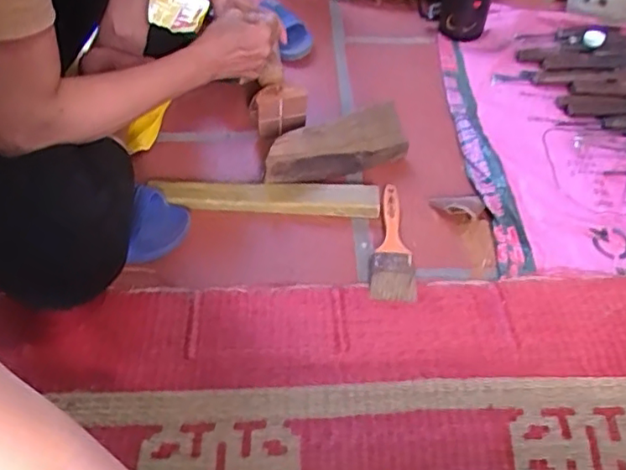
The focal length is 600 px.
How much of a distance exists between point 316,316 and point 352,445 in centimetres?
14.1

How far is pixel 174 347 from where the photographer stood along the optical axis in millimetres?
594

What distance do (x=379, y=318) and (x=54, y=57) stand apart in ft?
1.323

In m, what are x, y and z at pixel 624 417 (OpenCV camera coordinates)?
(0.285, 0.167, 0.547)

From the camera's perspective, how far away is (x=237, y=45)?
0.689m

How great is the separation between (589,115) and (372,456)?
1.898 ft

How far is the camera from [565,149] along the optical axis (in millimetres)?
801

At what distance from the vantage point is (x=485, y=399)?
0.568 meters

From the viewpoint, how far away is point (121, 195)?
23.23 inches

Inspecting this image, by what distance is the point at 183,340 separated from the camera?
0.600 metres

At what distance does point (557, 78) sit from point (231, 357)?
63.1 cm

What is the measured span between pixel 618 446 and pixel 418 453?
176 mm

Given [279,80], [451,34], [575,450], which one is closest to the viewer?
[575,450]

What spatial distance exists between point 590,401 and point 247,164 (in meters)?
0.481

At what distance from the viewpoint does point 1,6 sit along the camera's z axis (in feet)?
1.613

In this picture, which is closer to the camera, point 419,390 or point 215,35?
point 419,390

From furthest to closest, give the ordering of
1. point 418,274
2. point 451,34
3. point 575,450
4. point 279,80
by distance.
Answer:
point 451,34, point 279,80, point 418,274, point 575,450

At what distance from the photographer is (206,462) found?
522 millimetres

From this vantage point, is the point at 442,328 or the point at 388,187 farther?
the point at 388,187

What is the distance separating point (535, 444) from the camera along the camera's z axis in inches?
21.11

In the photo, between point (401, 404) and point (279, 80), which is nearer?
point (401, 404)

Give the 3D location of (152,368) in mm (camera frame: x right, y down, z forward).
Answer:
(-155, 128, 578)

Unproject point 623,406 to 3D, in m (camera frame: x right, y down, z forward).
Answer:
(0.288, 0.159, 0.556)
